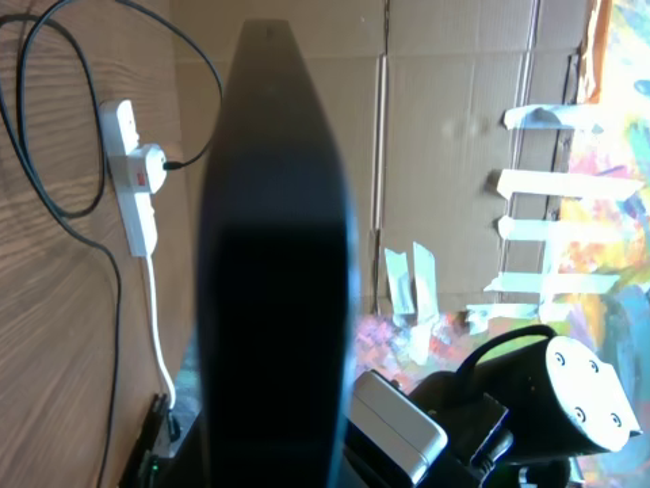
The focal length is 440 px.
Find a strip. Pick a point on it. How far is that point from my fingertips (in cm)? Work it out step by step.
Where the fingertips would meet: at (263, 400), depth ~ 9.5 cm
Strip: at (517, 180), depth ~ 101.9 cm
Ahead = object depth - fingertip depth = 101.9 - 9.5 = 92.4 cm
Right of the fingertips ~ 58.4 cm
Down from the fingertips ~ -18.3 cm
Distance = sqrt(ahead**2 + right**2 + down**2) = sqrt(92.4**2 + 58.4**2 + (-18.3)**2) = 110.8 cm
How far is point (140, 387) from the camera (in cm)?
61.8
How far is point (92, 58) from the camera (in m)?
0.490
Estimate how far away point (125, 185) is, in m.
0.538
